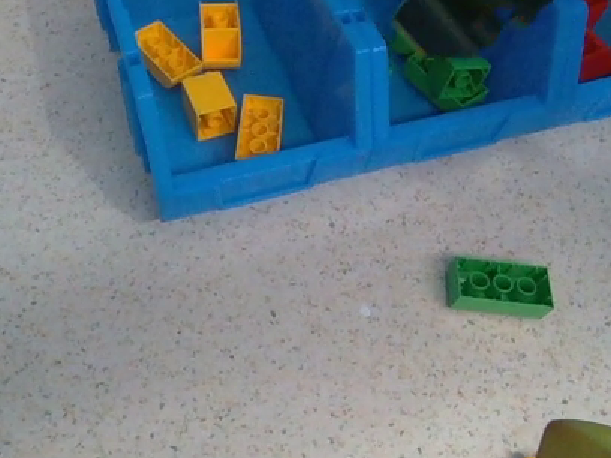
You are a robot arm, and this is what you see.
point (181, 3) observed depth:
51.3 cm
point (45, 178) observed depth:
42.6 cm
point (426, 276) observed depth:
42.8 cm
